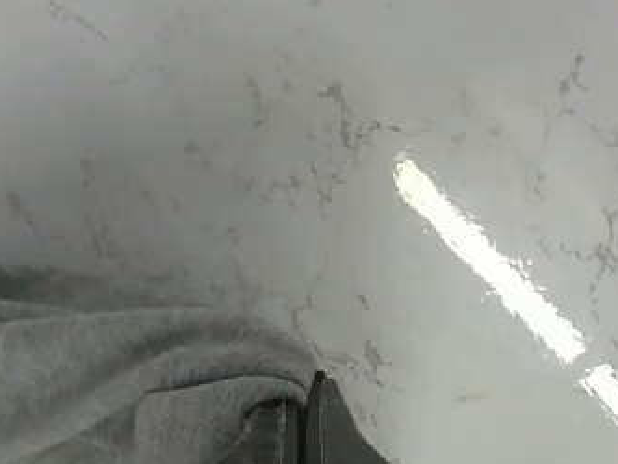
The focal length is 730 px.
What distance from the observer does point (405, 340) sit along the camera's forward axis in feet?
0.90

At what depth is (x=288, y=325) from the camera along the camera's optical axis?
27.5cm

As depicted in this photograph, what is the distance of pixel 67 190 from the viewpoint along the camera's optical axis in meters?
0.27

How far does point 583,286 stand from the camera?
0.875 ft

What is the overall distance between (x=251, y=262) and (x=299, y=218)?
25mm

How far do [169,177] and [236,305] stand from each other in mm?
53

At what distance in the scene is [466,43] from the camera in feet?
0.84

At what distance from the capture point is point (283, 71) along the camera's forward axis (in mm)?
261

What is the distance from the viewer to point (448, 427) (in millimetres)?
278

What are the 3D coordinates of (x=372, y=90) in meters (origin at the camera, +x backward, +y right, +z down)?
(-0.260, 0.022, -0.050)

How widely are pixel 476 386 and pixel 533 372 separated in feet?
0.07

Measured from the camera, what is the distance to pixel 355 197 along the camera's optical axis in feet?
0.87

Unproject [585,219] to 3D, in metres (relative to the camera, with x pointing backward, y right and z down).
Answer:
(-0.263, 0.100, -0.004)

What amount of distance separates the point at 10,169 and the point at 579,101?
0.21 m

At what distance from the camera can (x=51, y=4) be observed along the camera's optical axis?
0.861 feet

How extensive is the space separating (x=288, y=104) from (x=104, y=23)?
0.07 m

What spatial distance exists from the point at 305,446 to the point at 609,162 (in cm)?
19.7

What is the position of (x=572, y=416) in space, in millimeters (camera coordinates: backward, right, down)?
(-274, 102, 71)
